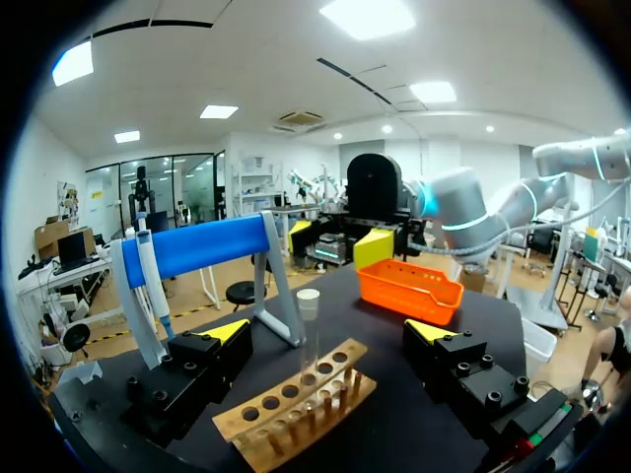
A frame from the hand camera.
Q1. From the camera's point of view, which is nearer: pixel <367, 100> or pixel <377, 254>?
A1. pixel <377, 254>

Q2. Could you work out the distance between pixel <430, 117> and pixel <447, 104>? [m] Just the number.
A2. 0.56

Q3. Range to pixel <397, 104>? [m] Just the number.
A3. 2.89

Q4. Depth of pixel <180, 154> from the viewer? [m] Just the number.
A4. 4.19

